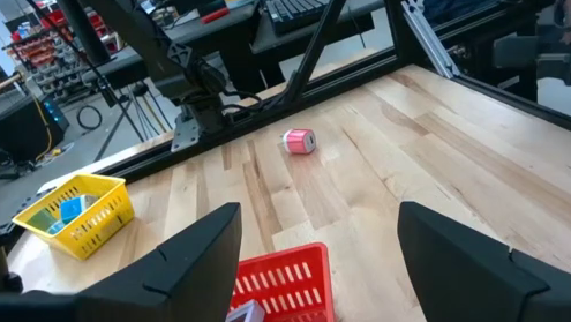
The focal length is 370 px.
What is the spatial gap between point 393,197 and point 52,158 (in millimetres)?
4444

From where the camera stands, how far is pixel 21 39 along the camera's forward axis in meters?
4.559

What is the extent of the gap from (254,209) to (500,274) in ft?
1.291

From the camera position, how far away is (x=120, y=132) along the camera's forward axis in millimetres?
3923

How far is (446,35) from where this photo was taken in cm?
64.5

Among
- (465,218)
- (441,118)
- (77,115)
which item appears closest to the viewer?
(465,218)

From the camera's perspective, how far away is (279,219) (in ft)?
1.360

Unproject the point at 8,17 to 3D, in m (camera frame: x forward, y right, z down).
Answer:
(4.472, -3.372, -1.743)

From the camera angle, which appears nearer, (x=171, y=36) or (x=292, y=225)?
(x=292, y=225)

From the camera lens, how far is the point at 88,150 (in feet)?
12.436

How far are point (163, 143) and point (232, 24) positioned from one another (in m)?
0.363

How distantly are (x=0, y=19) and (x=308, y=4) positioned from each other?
5142mm

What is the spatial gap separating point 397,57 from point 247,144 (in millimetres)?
301

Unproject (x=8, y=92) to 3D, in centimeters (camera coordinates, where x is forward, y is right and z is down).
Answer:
(456.5, -341.9, -84.2)

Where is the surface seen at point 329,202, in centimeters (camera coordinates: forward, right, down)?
(40.9, 4.8, 4.5)

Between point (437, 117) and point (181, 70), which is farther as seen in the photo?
point (181, 70)

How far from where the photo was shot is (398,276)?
300mm

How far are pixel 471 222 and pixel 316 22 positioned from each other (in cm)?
68.6

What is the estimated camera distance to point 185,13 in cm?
110.8

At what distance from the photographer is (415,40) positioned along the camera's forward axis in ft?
2.015

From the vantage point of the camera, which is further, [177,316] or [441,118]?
[441,118]

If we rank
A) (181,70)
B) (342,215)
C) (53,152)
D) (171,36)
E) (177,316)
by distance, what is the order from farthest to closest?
(53,152) > (171,36) > (181,70) > (342,215) > (177,316)

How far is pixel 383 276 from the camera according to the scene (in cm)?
30.5
